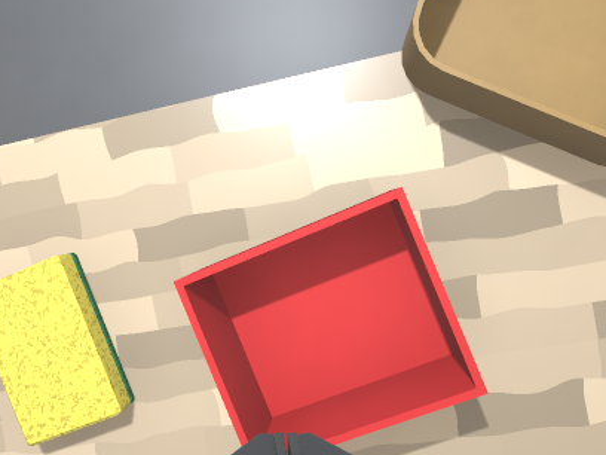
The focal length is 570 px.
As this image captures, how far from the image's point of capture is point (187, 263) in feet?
1.128

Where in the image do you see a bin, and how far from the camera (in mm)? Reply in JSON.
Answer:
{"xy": [331, 327], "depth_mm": 336}

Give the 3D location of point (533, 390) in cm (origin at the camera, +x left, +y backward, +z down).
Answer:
(-12.9, -33.2, 9.2)

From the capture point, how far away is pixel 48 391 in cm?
32.8

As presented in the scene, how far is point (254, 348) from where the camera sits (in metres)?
0.340

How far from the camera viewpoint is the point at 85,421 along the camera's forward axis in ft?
1.072

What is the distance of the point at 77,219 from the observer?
1.141ft

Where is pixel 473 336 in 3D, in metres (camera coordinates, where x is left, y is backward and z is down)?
(-0.096, -0.333, 0.063)

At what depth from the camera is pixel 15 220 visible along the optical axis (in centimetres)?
35.1

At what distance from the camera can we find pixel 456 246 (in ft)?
1.089

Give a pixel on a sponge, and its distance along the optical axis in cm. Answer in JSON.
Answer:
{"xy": [51, 348], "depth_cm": 32.6}

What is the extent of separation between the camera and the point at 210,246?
342mm
